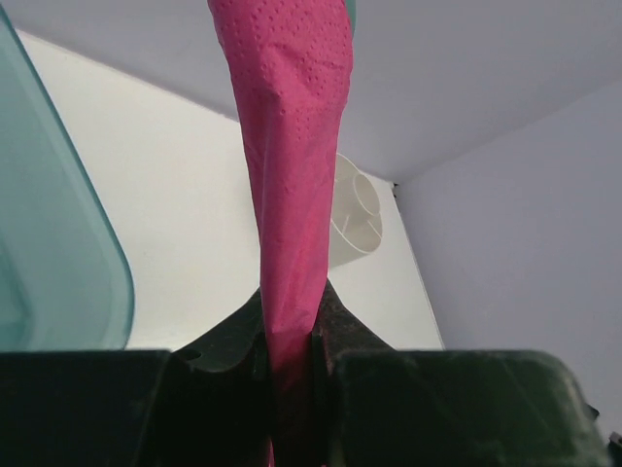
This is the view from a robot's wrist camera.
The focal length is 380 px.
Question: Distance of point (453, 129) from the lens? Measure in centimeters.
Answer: 74.6

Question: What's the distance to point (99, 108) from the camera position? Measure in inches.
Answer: 14.8

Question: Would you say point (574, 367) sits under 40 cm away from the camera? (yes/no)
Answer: no

